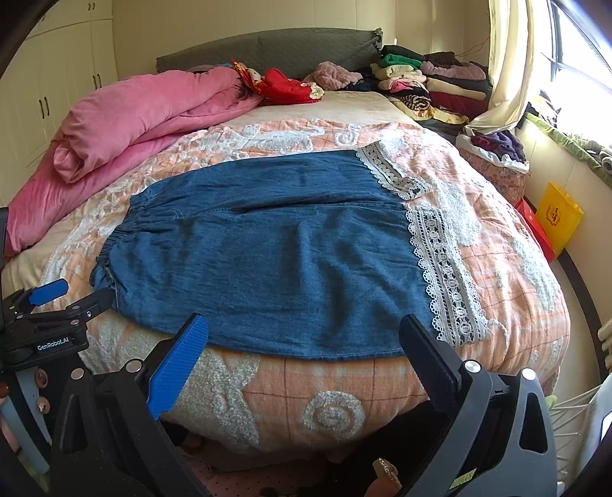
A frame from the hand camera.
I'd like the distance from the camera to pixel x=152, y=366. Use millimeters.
63 millimeters
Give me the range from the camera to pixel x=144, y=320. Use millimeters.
208 millimeters
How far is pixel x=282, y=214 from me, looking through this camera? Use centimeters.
30.9 centimeters
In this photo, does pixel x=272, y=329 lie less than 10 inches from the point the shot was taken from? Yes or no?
yes
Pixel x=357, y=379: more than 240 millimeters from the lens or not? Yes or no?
no
